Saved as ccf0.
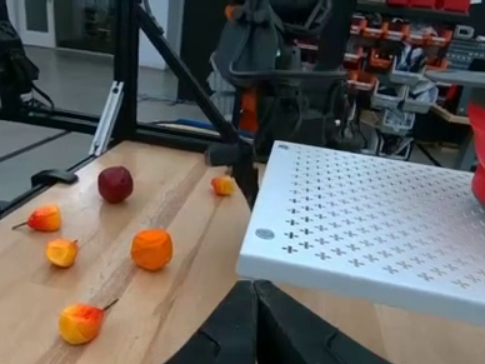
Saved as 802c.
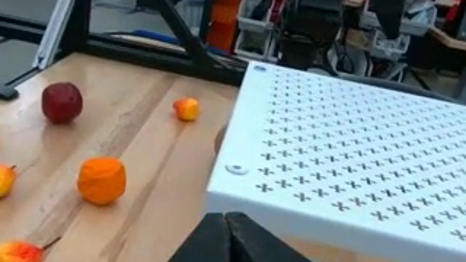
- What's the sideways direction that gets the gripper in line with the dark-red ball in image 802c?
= left
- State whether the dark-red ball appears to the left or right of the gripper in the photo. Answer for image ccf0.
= left
